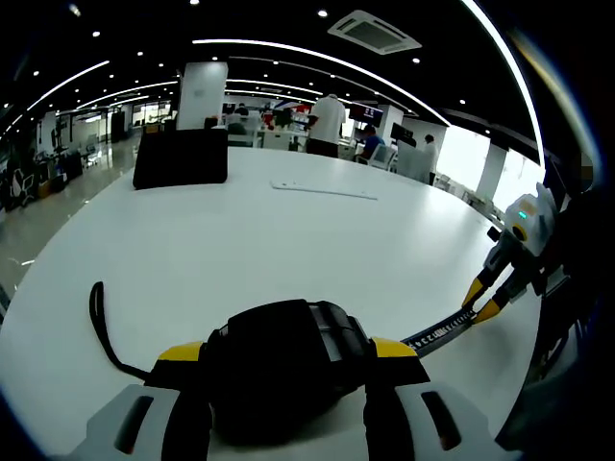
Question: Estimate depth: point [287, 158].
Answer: 75.7 cm

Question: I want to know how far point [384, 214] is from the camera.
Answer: 44.3 cm

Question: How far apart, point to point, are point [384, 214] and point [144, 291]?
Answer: 47.2 cm

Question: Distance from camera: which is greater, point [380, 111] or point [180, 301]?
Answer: point [380, 111]

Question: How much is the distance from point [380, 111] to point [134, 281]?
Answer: 419.0 cm

